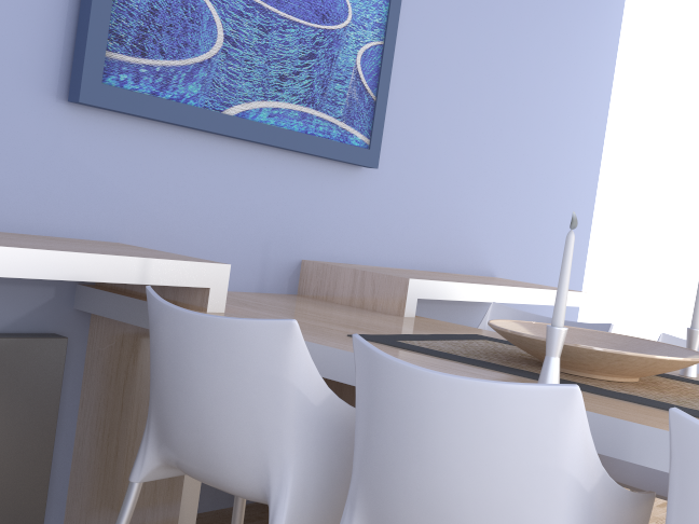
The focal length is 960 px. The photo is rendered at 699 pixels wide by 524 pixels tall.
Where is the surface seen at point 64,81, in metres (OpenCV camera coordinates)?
(-0.74, -0.47, 2.50)

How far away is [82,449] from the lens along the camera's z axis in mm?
2642

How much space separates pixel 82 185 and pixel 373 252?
1.30 metres

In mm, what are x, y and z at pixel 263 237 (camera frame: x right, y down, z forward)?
(-279, -79, 3128)

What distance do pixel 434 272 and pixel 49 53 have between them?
186 cm

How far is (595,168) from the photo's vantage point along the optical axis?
16.1ft

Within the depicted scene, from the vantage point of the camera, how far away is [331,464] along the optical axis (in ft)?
6.20

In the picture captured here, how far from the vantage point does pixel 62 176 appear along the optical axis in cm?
253

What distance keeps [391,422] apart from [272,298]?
1.48 metres

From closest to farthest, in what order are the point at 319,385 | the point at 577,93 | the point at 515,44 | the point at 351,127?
the point at 319,385, the point at 351,127, the point at 515,44, the point at 577,93

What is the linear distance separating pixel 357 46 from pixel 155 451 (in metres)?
1.71

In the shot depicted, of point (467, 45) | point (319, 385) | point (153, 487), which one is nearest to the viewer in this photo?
point (319, 385)

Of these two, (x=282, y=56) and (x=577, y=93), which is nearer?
(x=282, y=56)

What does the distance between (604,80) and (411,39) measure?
1.66m

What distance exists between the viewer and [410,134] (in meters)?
3.66

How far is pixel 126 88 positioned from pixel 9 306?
646 millimetres

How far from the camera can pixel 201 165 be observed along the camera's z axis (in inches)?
114

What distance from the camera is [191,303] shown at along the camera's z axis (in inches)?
94.4

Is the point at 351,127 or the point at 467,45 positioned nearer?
the point at 351,127

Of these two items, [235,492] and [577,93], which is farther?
[577,93]

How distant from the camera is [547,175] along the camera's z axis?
4.52m

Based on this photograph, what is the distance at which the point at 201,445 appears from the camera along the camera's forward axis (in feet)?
6.24

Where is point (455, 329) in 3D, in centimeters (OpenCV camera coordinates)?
(31, 20, 282)
